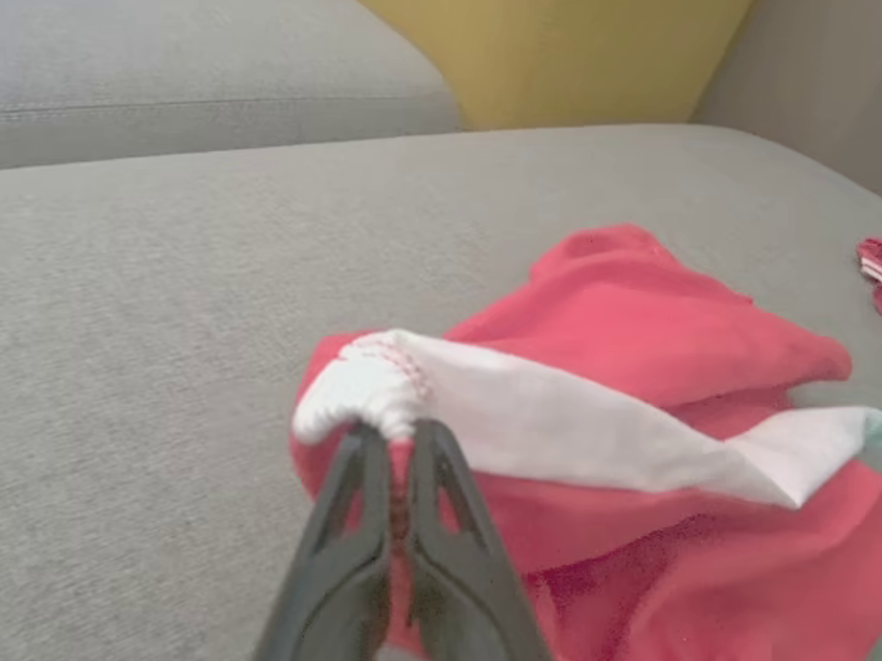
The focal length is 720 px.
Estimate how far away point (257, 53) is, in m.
0.60
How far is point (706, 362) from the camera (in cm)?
24.4
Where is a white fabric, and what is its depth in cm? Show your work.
Position in the image: (549, 426)
Edges: (584, 485), (601, 385)
Apparent size = sqrt((601 - 584)^2 + (485 - 385)^2) = 101 px
Actual size: about 1.9 cm
Distance from the camera = focal length * actual size / apparent size = 720 * 1.9 / 101 = 13.5 cm
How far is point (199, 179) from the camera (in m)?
0.38
